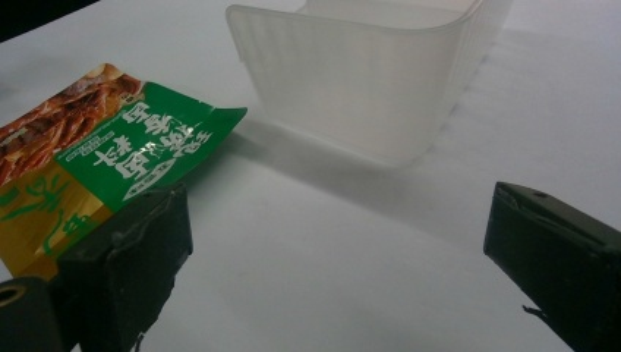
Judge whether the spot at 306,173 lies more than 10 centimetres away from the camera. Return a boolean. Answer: true
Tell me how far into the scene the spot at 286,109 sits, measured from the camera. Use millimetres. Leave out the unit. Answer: 227
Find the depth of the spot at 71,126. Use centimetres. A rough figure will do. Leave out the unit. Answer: 26
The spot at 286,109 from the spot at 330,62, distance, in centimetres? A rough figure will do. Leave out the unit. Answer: 7
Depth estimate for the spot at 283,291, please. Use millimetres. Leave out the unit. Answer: 163
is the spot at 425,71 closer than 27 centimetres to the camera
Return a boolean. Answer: true
